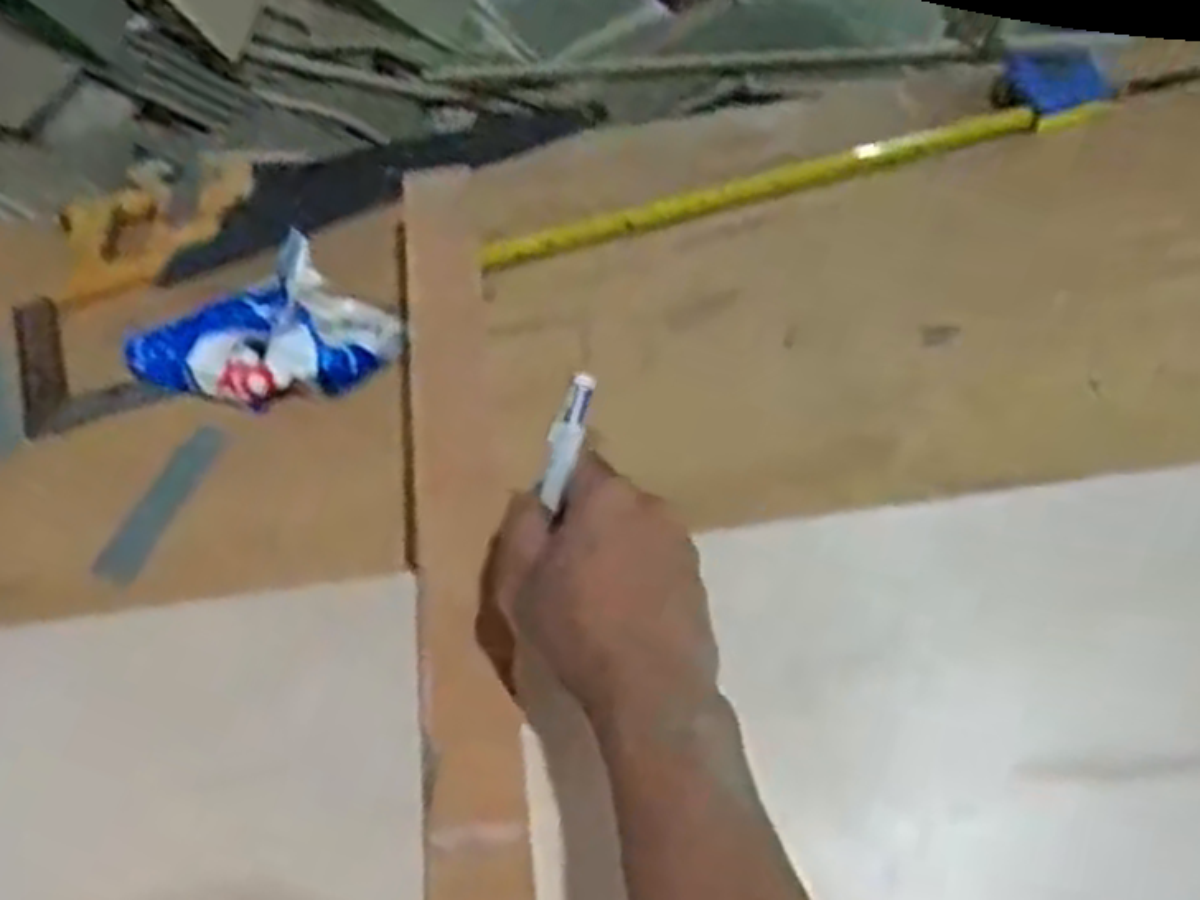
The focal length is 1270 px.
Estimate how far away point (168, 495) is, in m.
0.74
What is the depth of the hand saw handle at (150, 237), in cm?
89.7
